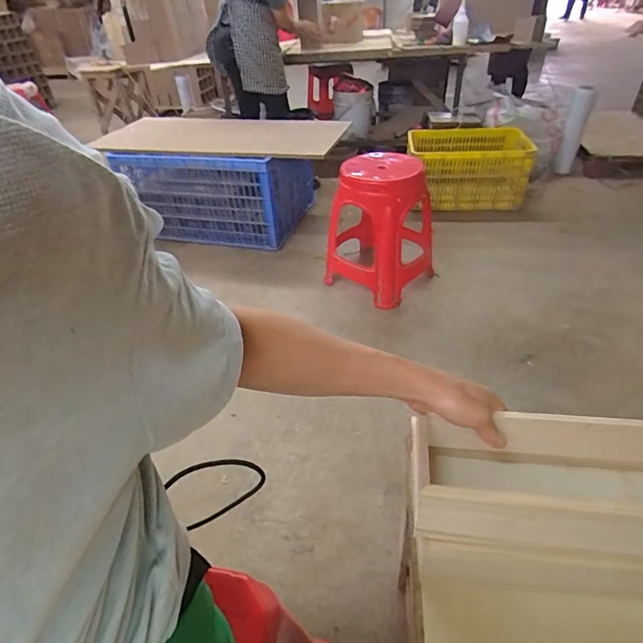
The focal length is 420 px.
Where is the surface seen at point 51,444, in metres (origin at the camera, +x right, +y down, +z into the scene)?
(-0.105, 0.048, 0.163)

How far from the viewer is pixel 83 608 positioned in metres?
0.208

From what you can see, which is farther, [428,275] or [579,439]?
[428,275]

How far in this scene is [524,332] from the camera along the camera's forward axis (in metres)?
1.492

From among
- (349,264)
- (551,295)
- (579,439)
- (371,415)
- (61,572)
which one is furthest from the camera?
(551,295)

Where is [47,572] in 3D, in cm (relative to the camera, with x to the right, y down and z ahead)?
(-11.1, 10.2, 16.9)

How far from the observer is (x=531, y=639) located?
459mm

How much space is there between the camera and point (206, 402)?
277mm

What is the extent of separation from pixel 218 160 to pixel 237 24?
871 mm

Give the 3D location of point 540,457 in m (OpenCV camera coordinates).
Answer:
(0.256, 0.159, 0.489)

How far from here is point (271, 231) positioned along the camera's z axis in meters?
2.124

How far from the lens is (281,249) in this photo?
215.7 centimetres

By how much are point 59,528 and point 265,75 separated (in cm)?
269.2

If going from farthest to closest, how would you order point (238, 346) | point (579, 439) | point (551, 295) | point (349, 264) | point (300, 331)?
1. point (551, 295)
2. point (349, 264)
3. point (579, 439)
4. point (300, 331)
5. point (238, 346)

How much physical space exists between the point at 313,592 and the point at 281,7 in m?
2.484

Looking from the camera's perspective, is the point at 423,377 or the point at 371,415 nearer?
the point at 423,377

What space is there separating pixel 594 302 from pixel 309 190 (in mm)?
1616

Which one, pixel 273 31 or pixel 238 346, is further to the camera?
pixel 273 31

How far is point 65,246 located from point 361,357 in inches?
11.72

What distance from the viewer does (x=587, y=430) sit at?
0.448 meters

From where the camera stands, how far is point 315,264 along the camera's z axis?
6.823ft

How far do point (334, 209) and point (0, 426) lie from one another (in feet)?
5.313

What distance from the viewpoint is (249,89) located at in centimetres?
247.1
